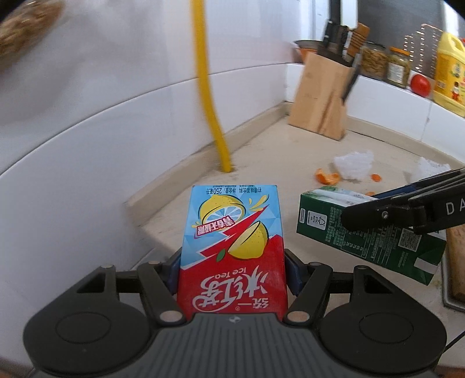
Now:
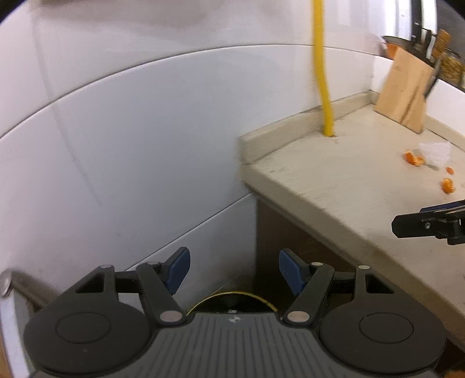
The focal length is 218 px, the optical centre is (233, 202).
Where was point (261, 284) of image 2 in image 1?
hidden
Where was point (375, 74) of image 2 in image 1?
[289, 84]
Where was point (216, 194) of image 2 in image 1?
[118, 259]
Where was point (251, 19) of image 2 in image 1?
[112, 75]
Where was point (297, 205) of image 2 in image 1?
hidden
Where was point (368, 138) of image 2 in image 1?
[274, 164]
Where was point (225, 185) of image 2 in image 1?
[124, 249]
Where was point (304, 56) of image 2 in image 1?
[186, 94]
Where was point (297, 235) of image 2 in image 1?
hidden
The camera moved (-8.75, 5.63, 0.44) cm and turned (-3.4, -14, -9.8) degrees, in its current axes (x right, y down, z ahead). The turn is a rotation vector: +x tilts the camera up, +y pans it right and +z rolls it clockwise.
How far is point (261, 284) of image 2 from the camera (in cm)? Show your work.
In image 1: hidden, so can't triangulate
Depth by eye ≈ 59.6 cm
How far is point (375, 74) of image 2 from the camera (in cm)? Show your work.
In image 1: (289, 84)
Lens distortion: too large to triangulate
Depth by eye ≈ 48.8 cm
